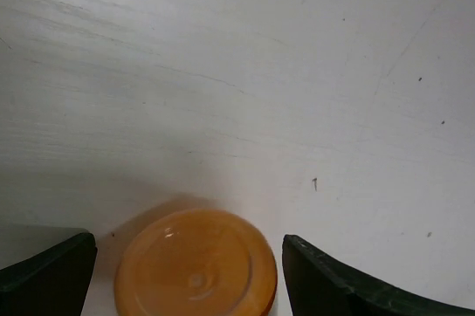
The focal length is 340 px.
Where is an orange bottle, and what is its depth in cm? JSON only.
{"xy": [196, 283], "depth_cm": 13.2}
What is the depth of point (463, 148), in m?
0.287
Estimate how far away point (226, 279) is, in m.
0.131
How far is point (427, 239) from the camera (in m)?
0.339
